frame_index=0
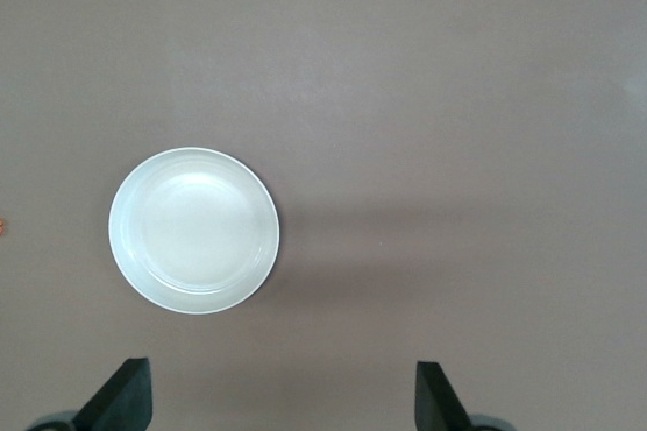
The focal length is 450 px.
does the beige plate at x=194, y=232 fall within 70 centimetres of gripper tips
Yep
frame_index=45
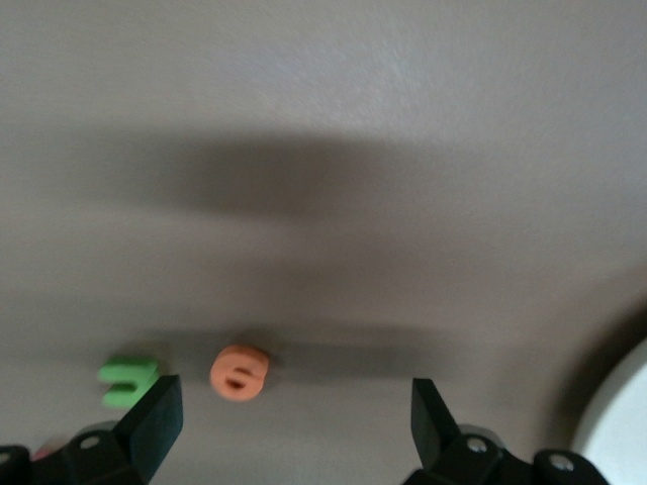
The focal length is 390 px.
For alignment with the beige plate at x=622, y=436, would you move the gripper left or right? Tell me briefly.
Right.
